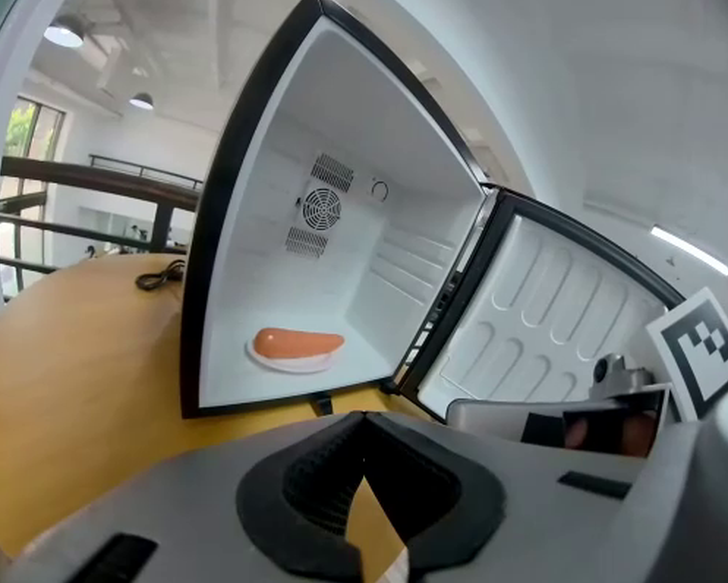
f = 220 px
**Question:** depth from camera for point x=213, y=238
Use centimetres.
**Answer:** 15.6 centimetres.

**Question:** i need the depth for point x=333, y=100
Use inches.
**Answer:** 9.1 inches.

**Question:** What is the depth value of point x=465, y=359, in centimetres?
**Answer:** 38.6 centimetres.

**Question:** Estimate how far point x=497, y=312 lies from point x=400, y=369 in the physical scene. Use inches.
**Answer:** 9.2 inches.

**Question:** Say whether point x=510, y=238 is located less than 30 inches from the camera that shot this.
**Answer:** Yes.

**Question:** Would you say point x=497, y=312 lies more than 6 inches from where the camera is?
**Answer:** Yes.

